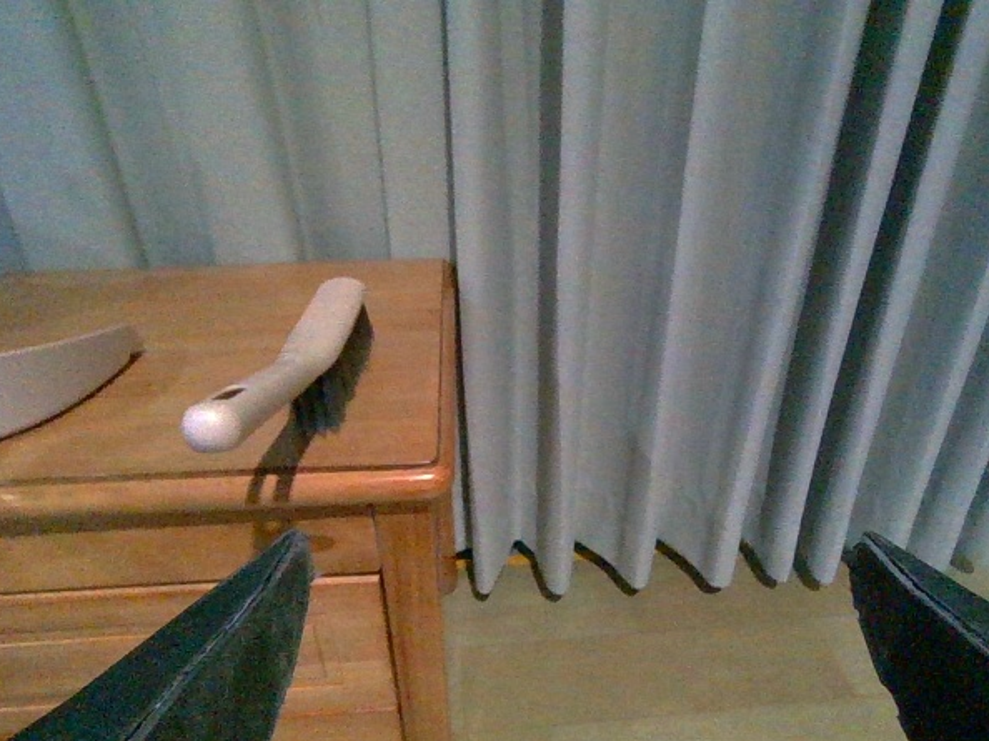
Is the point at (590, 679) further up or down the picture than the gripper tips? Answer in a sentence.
The point at (590, 679) is further down in the picture.
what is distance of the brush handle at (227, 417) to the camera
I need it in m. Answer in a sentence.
It's roughly 0.291 m from the lens.
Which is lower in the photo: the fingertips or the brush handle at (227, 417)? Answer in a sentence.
The fingertips are lower in the photo.
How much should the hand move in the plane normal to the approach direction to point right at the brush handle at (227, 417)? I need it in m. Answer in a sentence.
You'd move 0.138 m left and 0.080 m down.
